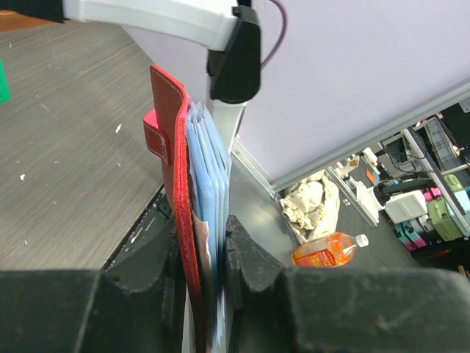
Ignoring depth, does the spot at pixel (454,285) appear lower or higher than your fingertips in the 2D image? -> The spot at pixel (454,285) is lower in the 2D image.
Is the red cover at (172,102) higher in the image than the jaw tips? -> Yes.
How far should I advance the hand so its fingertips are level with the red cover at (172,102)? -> I'd say 3.5 centimetres.
